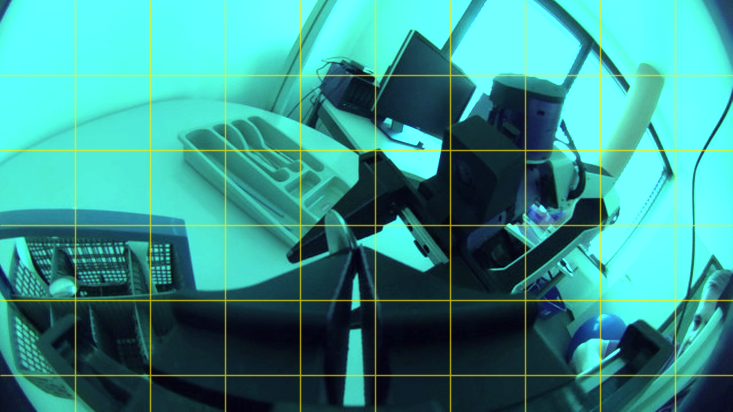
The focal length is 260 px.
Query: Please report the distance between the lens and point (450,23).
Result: around 173cm
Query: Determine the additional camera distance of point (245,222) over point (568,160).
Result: around 28cm
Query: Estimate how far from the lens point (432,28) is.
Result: around 178cm
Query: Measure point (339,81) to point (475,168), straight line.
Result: around 128cm
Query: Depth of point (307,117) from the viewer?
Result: around 151cm
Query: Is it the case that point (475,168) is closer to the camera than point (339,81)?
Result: yes
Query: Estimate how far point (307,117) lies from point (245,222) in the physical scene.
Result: around 117cm
